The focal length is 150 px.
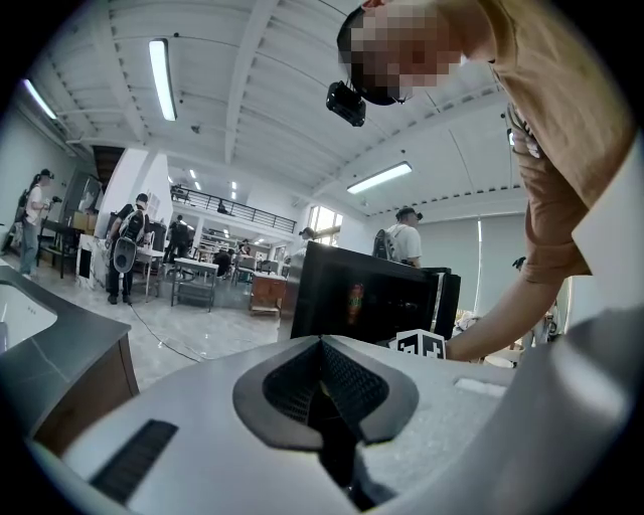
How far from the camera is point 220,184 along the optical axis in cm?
386.2

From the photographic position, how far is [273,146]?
2128 millimetres

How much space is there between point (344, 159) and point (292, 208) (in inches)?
110.43

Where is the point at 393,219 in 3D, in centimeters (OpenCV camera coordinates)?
(184.1, -99.3, 358.5)

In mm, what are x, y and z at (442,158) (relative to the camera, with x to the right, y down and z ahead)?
(1773, -1477, 1641)

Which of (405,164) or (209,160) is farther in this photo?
(209,160)

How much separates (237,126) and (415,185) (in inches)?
124.97

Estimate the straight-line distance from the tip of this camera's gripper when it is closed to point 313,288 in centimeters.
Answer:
16.7

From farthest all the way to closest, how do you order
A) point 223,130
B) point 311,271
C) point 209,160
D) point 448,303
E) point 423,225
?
1. point 423,225
2. point 209,160
3. point 223,130
4. point 448,303
5. point 311,271

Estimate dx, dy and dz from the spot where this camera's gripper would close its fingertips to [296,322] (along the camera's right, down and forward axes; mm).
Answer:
(-53, 63, 155)

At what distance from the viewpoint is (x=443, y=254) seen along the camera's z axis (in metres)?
2.787

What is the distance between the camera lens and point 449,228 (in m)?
2.680

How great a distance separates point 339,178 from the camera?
8.360 feet

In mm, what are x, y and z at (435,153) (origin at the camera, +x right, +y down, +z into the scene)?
(1624, -1508, 1611)

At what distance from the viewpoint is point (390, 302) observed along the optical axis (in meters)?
0.456

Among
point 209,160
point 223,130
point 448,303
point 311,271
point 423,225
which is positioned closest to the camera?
point 311,271

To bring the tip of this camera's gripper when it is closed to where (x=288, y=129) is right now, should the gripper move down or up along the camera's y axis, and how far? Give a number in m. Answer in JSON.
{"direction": "up", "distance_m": 1.896}

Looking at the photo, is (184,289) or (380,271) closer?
(380,271)

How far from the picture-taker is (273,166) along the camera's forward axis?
2681 millimetres

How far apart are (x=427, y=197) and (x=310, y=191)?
2549 mm

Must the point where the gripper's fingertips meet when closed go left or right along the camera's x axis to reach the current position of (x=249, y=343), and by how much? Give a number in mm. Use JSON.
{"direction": "left", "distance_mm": 893}

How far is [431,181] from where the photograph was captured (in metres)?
2.207

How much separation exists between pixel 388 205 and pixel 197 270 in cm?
417.5

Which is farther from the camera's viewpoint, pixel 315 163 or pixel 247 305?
pixel 247 305

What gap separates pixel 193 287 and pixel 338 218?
412.0cm

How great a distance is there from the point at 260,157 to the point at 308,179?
3.507 feet

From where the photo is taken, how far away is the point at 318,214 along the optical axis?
15.838 feet
